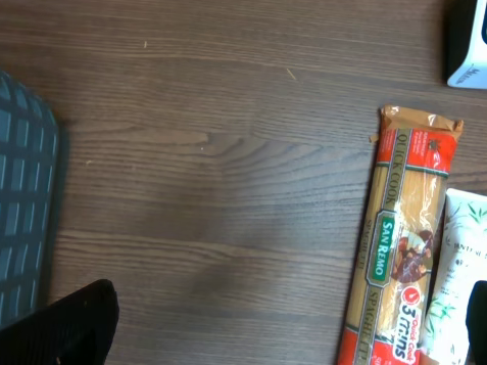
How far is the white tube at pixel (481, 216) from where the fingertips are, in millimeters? That's about 339 millimeters.
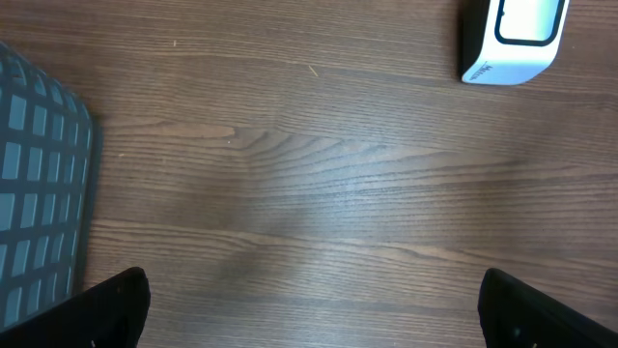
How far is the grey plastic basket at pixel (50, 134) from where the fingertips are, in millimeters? That's about 298 millimeters.
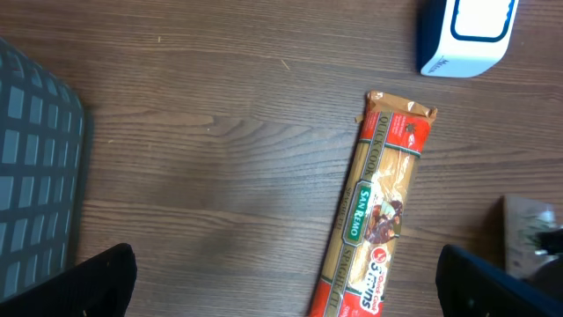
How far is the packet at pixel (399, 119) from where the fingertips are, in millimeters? That's about 314 millimeters.
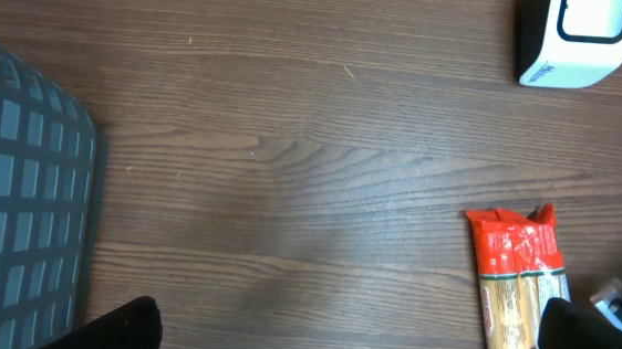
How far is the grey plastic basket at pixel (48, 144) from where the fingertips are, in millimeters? That's about 298 millimeters.
